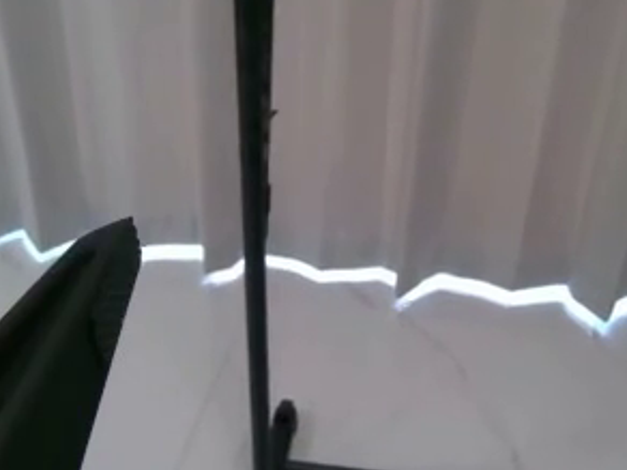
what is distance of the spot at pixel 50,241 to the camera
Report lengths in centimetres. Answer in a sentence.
The range from the camera to the spot at pixel 50,241 is 155.7 centimetres.
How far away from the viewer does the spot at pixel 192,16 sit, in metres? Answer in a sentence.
The camera is separated from the spot at pixel 192,16 by 1.296 metres.
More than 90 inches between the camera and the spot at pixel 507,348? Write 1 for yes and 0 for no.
0
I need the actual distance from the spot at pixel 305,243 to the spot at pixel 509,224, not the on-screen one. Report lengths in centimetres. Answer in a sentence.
distance from the spot at pixel 305,243 to the spot at pixel 509,224 is roughly 43.6 centimetres
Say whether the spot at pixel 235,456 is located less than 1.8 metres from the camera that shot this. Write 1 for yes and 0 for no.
1
